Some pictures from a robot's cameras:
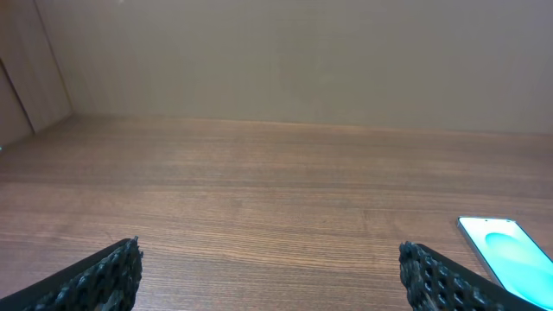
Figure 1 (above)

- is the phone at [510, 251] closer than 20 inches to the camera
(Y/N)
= Y.
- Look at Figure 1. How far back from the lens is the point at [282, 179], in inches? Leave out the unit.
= 17.3
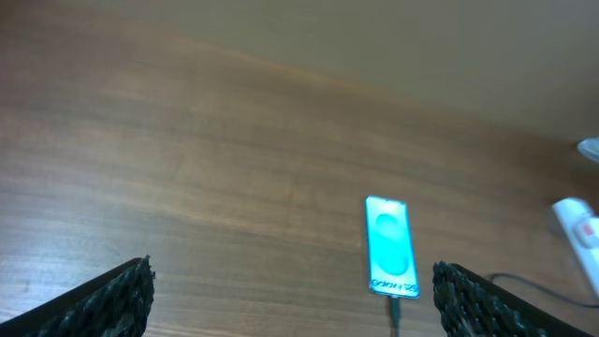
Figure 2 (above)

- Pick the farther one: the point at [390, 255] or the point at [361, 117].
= point at [361, 117]
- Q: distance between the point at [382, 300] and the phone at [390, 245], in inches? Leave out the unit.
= 3.1
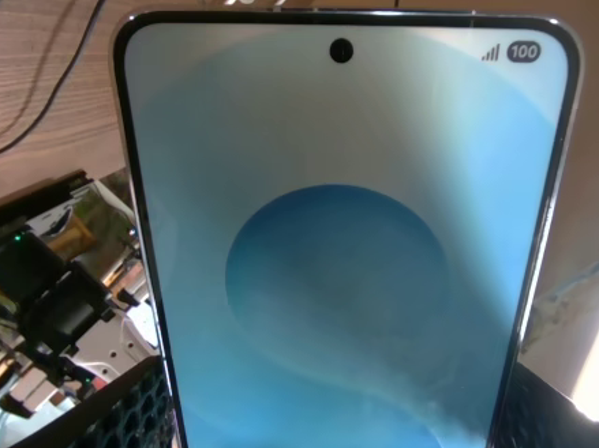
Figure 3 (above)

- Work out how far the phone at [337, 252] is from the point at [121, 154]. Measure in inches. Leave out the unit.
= 26.6
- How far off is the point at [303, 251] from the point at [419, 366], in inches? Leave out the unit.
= 1.4
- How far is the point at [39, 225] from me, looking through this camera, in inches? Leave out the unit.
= 21.1
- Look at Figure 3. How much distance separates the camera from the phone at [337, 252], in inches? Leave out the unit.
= 3.2
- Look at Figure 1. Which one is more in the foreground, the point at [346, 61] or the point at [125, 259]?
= point at [125, 259]
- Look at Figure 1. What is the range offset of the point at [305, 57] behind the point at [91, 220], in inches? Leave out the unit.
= 8.2
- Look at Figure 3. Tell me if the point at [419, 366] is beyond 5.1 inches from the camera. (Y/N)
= N.
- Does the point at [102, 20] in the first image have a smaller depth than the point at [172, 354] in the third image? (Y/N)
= N.
